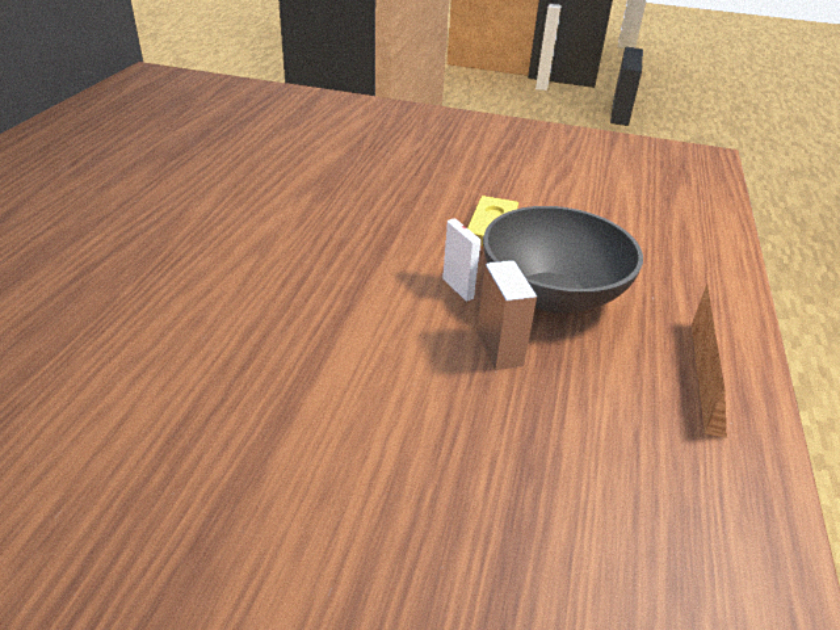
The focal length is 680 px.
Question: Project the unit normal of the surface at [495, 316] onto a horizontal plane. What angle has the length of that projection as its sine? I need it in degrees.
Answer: 90°.

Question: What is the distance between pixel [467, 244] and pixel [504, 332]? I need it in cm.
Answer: 10.8 cm.

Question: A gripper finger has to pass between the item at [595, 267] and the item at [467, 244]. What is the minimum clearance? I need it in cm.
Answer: 0.6 cm.

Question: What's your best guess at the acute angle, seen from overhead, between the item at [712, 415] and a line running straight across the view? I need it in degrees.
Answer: 77°.

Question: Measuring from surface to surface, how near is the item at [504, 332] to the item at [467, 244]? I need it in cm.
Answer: 4.8 cm.

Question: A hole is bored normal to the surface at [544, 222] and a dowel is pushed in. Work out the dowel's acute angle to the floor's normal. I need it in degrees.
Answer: 69°.

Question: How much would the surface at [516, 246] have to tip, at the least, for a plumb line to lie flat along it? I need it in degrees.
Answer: 41°.

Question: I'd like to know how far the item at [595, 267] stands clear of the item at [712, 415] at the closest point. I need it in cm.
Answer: 6.0 cm.

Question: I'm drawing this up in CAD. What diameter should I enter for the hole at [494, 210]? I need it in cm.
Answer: 2.2 cm.

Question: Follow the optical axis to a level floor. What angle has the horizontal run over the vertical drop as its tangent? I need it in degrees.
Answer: 52°.

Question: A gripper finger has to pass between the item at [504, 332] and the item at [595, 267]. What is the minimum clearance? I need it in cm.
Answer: 0.5 cm.

